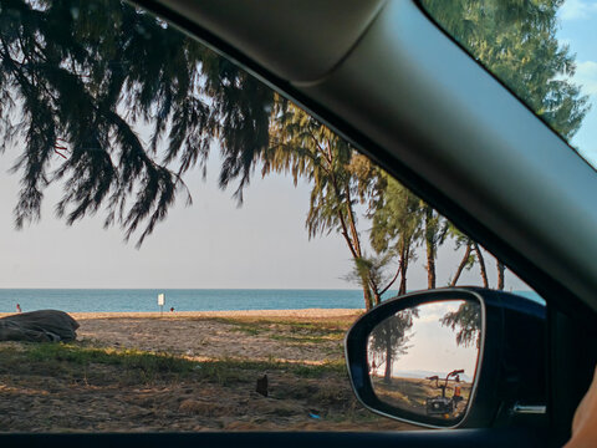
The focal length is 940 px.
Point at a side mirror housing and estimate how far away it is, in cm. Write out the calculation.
Position in the image: (452, 357)
Edge pixels: (347, 357), (544, 360)
Apparent size = sqrt((544 - 347)^2 + (360 - 357)^2) = 197 px
Real size: about 24.0 cm
Distance from the camera = focal length * real size / apparent size = 940 * 24.0 / 197 = 114.5 cm
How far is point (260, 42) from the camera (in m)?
1.023
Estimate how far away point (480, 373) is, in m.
1.106
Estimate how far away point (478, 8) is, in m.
1.083
